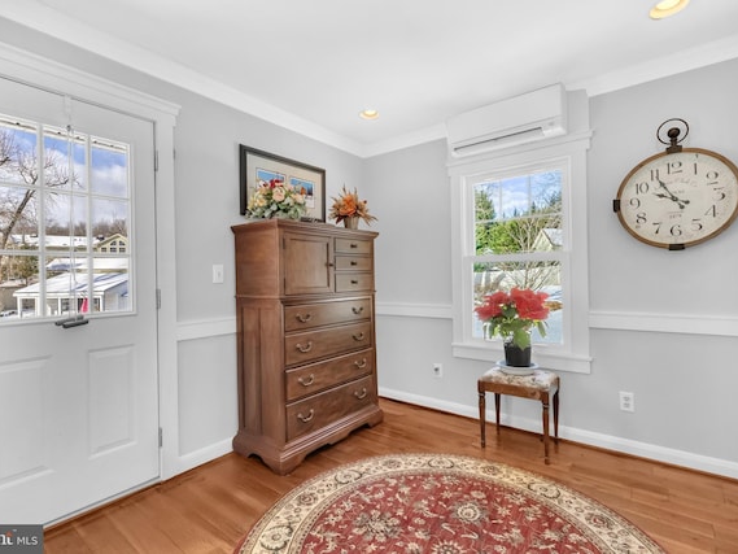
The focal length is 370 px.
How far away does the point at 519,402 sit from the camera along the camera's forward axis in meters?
2.81

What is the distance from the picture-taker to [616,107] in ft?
7.99

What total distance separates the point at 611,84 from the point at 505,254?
1.30 metres

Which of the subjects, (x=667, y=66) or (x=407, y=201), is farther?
(x=407, y=201)

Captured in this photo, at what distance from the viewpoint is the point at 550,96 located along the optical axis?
2.52 m

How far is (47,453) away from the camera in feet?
5.75

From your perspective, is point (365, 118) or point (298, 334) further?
point (365, 118)

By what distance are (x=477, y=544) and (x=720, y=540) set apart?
1.07m

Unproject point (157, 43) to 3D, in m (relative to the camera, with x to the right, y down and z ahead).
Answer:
(-1.17, -1.29, 2.05)

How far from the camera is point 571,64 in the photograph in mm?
2312

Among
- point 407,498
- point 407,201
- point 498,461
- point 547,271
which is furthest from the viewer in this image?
point 407,201

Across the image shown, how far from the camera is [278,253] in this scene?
2257 mm

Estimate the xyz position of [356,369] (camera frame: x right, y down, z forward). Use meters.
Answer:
(-0.10, 0.70, 2.79)

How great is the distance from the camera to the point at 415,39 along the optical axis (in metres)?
2.05

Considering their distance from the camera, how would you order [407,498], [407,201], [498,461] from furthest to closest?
[407,201]
[498,461]
[407,498]

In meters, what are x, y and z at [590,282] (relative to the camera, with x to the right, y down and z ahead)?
(1.52, 0.04, 2.55)

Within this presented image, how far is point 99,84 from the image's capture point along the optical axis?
76.1 inches

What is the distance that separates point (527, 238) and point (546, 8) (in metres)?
1.49

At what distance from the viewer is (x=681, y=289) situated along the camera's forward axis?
225 centimetres

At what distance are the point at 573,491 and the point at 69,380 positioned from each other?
2.67 metres

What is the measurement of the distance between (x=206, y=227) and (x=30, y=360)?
3.66ft

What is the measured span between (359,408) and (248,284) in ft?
4.11
